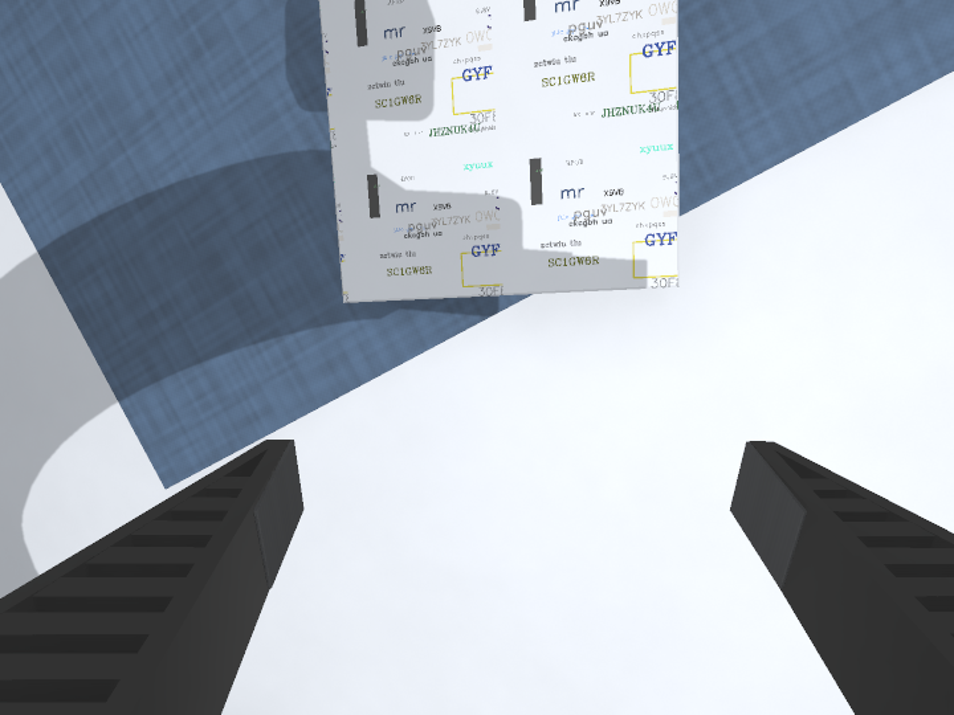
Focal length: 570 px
need to line the fingers up with pixel column 706, row 270, which way, left or right? -> right
What's the lateral misalignment of pixel column 347, row 419 relative to the jaws in cm? -> left: 7.6 cm
In gripper-forward terms, how far away is the box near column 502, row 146 from the tips in cm? -> 13.9 cm
Looking through the wrist camera, do I go up or down to face the box head-on? -> up
How far is pixel column 706, row 270 beyond where the jaws currently end, along the gripper axis in cm? -> 15.5 cm
What's the fingertip-to-target distance if the target is pixel column 498, row 340 in cm? -> 17.1 cm
